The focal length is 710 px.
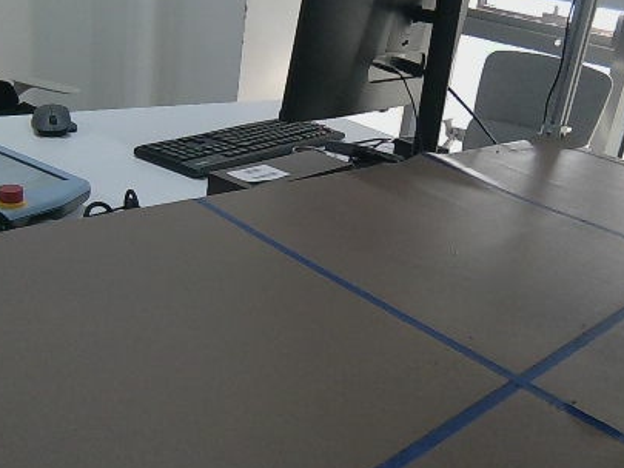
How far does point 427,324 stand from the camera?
1.891ft

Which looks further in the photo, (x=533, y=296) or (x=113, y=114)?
(x=113, y=114)

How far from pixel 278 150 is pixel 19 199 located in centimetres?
49.4

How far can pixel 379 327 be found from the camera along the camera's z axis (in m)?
0.561

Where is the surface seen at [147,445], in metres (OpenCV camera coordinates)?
(-0.091, 0.118, 0.403)

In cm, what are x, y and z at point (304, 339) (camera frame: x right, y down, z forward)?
(-0.5, 7.8, 53.0)

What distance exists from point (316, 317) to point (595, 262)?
354 mm

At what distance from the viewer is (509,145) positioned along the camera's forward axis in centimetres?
118.1

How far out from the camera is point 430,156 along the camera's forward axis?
3.436 ft

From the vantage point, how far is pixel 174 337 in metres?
0.509

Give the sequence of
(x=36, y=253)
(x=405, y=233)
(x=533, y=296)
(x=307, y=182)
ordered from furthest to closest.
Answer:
(x=307, y=182) > (x=405, y=233) > (x=533, y=296) > (x=36, y=253)

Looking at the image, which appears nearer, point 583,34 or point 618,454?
point 618,454

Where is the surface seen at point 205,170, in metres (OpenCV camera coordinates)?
(-0.159, -0.096, 1.084)

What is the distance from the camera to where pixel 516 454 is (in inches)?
17.10

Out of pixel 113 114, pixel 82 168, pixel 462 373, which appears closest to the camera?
pixel 462 373

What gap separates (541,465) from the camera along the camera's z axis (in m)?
0.428

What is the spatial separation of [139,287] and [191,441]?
0.188 meters

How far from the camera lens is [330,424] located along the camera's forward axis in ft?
1.446

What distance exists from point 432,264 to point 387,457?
299 mm

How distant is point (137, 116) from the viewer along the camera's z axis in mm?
1342

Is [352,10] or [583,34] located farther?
[583,34]

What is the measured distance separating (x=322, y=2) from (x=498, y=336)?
20.77 inches

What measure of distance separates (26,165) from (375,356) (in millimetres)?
641
